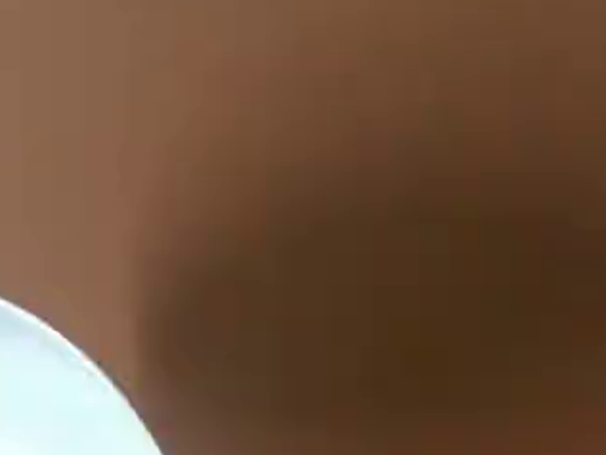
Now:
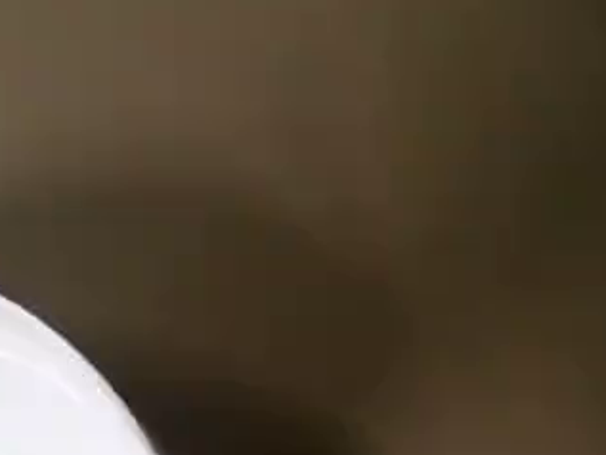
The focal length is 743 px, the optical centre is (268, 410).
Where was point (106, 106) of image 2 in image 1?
out of view
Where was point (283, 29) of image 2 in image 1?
out of view
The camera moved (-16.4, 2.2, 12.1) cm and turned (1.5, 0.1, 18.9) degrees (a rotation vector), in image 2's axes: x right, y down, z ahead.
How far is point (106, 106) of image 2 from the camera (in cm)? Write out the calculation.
Same point in image 1: out of view, so can't triangulate
Depth by eye: about 20.5 cm
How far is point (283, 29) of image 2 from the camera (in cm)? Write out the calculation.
Same point in image 1: out of view, so can't triangulate
Depth by eye: about 20.8 cm
